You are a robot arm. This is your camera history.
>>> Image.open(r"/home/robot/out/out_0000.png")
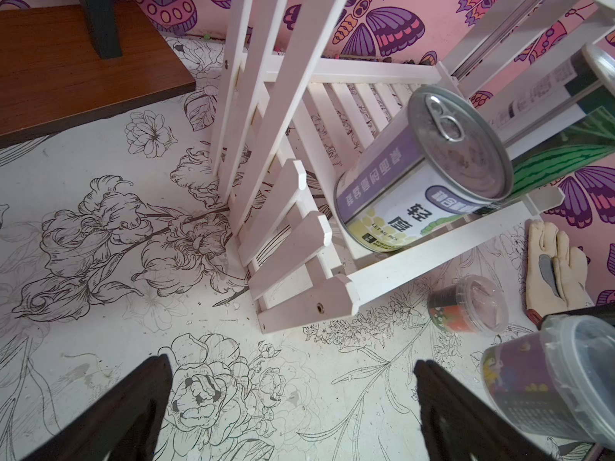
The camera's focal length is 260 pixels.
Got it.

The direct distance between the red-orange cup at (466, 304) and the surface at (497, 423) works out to 29.7cm.
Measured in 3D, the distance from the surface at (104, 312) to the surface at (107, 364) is 4.2cm.
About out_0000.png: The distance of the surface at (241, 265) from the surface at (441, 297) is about 27.2cm.
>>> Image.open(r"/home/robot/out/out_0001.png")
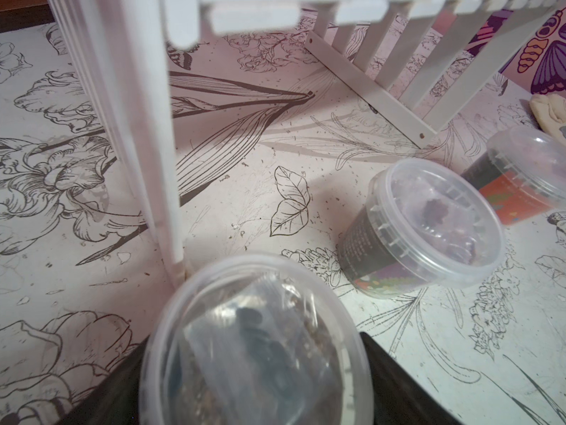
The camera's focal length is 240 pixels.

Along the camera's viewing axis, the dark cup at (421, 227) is 12.8cm out.
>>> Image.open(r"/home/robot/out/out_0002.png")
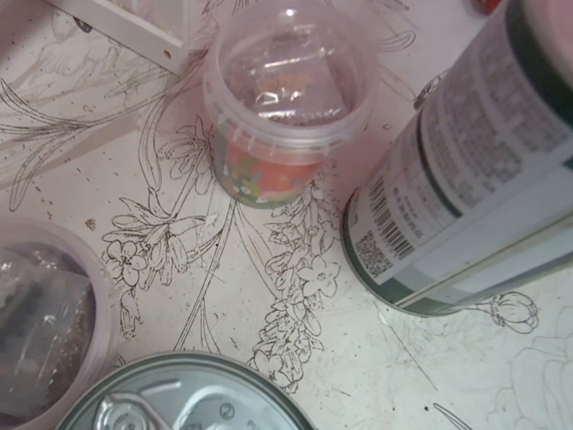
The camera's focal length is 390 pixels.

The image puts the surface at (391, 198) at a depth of 16.8cm.
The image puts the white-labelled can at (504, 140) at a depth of 12.0cm.
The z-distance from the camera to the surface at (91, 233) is 18.3cm.
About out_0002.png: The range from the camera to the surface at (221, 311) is 18.4cm.
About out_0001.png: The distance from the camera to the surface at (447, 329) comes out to 17.3cm.
